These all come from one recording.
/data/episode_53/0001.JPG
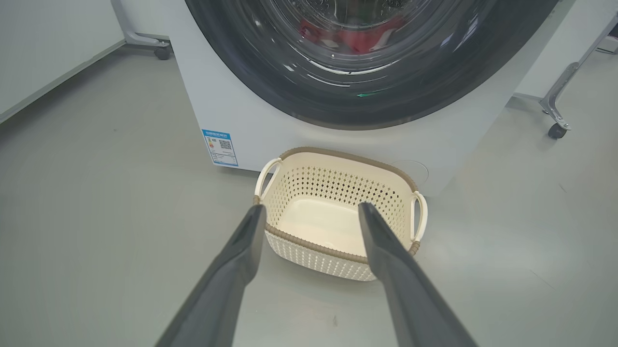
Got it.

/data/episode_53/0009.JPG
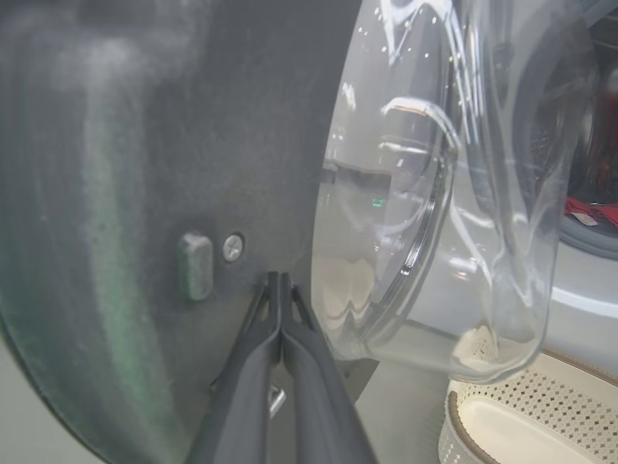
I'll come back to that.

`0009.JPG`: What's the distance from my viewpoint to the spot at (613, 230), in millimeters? 410mm.
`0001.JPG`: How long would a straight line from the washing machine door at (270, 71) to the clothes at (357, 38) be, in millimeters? 161mm.
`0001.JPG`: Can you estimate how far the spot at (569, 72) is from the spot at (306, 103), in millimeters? 1116mm.
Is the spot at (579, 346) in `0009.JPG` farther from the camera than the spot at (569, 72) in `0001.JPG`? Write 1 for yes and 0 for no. 0
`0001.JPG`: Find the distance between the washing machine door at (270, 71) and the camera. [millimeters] 368mm.
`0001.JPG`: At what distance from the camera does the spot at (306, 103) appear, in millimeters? 388mm.
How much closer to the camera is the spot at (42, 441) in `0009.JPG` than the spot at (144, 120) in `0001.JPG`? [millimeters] 357mm.
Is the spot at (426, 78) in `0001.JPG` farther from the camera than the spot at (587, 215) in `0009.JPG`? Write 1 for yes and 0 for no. 0
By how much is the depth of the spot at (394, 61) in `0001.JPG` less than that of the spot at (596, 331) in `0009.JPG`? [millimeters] 79mm.
